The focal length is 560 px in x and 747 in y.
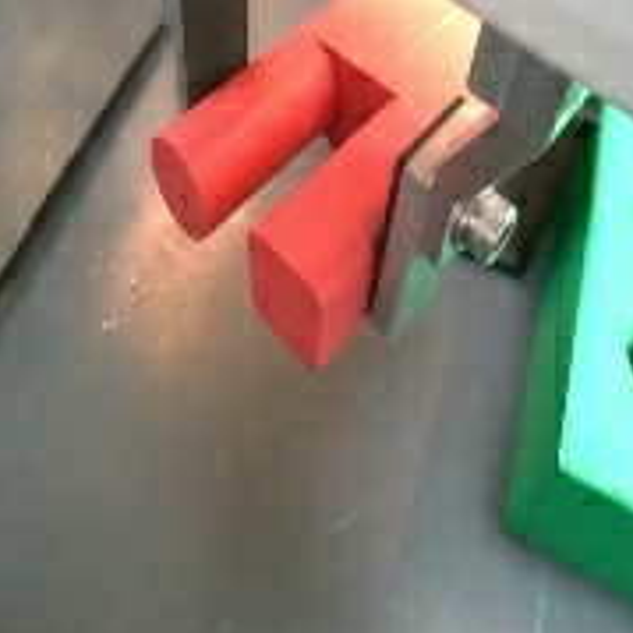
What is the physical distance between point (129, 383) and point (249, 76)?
0.121 meters

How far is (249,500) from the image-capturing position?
0.716 ft

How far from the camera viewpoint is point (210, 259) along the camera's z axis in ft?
0.868

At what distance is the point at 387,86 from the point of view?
0.528 feet

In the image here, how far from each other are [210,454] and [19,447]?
7.9 centimetres

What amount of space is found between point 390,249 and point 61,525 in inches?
6.16

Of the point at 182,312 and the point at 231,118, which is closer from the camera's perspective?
the point at 231,118

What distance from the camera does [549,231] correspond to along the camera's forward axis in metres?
0.289

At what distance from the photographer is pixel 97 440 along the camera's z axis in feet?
0.726

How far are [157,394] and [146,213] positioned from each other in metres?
0.077

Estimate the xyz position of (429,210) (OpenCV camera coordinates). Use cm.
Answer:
(2.3, -1.6, 11.7)

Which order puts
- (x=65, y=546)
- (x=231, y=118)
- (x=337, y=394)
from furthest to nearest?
(x=337, y=394) → (x=65, y=546) → (x=231, y=118)

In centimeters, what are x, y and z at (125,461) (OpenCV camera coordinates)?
(-7.8, 4.4, 21.9)

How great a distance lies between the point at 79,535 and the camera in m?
0.205

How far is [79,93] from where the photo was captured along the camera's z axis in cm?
27.8

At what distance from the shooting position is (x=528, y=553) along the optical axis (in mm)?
221

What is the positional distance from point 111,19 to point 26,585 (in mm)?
224

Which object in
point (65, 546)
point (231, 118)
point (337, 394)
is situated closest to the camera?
point (231, 118)

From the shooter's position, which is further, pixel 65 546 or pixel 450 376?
pixel 450 376

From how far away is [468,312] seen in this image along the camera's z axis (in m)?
0.266

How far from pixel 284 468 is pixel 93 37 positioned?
0.202m

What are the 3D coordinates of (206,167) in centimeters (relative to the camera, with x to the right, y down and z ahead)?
(-3.0, -3.1, 14.9)
